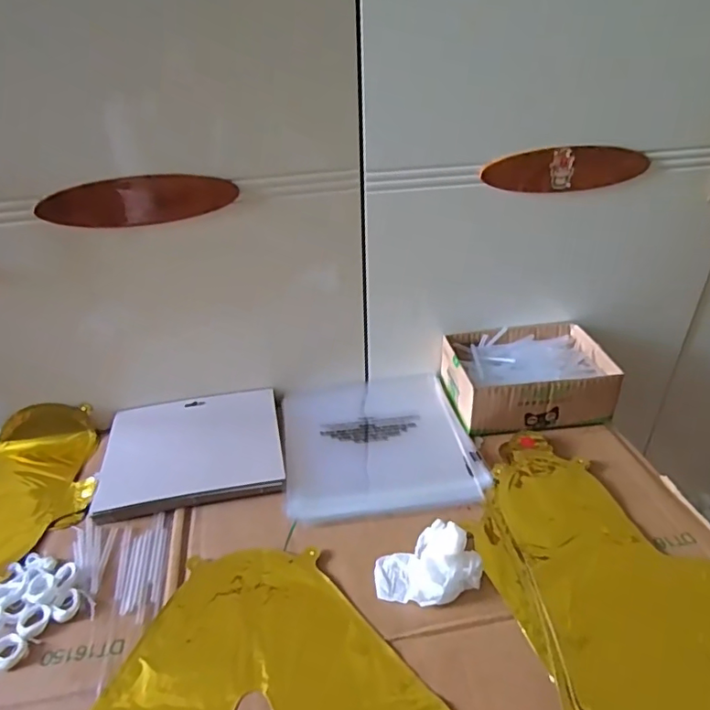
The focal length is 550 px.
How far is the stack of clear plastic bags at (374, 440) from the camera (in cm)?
64.2
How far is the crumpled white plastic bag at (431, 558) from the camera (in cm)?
47.9
